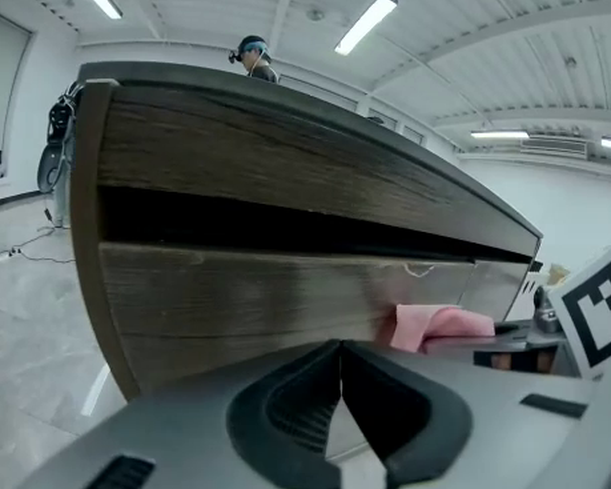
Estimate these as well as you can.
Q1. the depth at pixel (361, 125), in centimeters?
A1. About 11.3 cm

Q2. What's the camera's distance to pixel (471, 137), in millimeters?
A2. About 3468 mm

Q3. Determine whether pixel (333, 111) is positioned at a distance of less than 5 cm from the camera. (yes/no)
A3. No

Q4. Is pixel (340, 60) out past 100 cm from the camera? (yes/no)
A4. Yes

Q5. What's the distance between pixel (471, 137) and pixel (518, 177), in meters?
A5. About 1.435 m

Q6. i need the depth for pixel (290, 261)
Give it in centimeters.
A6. About 12.9 cm

